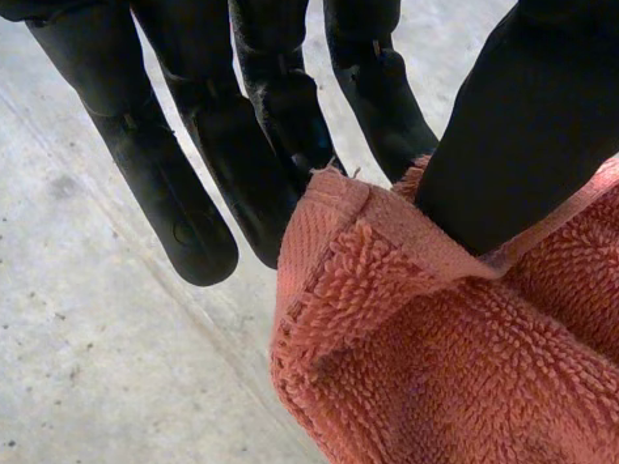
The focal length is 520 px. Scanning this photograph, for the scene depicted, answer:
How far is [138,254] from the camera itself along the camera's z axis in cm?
76.5

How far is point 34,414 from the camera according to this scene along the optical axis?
63.9 cm

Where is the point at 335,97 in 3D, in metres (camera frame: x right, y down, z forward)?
(0.049, -0.245, 0.955)

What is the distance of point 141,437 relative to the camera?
64.0 centimetres

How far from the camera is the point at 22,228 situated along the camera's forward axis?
0.766m

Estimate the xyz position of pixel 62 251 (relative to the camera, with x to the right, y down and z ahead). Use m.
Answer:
(-0.353, 0.029, 0.755)

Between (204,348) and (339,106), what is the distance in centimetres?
49.6

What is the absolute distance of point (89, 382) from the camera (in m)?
0.667

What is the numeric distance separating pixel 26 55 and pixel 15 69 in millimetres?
37

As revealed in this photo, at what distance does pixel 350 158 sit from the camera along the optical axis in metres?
0.889

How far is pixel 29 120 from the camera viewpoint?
0.858 m

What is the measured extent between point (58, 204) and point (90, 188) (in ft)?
0.169

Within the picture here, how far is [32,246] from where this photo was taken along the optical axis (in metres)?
0.753

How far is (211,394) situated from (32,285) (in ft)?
0.959

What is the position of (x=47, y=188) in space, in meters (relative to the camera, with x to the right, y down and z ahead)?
(-0.394, -0.064, 0.802)

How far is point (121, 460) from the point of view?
62.4 cm
